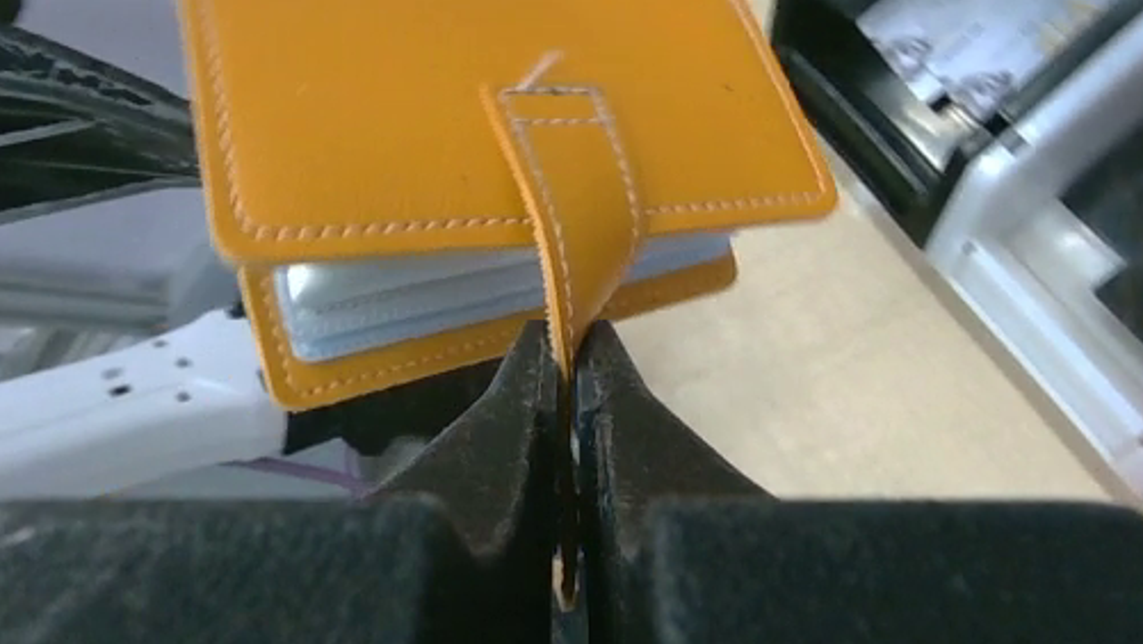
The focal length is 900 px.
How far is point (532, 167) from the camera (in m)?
0.134
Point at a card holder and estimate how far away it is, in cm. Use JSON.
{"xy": [473, 131], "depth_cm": 13.6}
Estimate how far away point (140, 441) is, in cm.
40.2
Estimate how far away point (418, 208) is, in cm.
12.7
